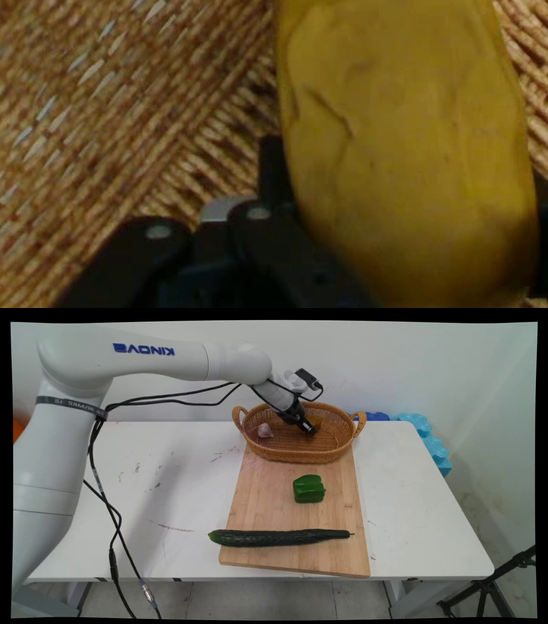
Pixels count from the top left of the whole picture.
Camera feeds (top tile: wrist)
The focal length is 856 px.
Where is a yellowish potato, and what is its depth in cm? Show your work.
Location: (403, 166)
Endpoints: (287, 166), (520, 85)
Size in pixels = sqrt((520 - 287)^2 + (166 - 85)^2) = 247 px
Physical size ≈ 4.7 cm
Depth = focal length * physical size / size in pixels = 856 * 4.7 / 247 = 16.3 cm
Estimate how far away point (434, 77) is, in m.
0.16
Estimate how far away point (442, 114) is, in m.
0.16
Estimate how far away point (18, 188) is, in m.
0.20
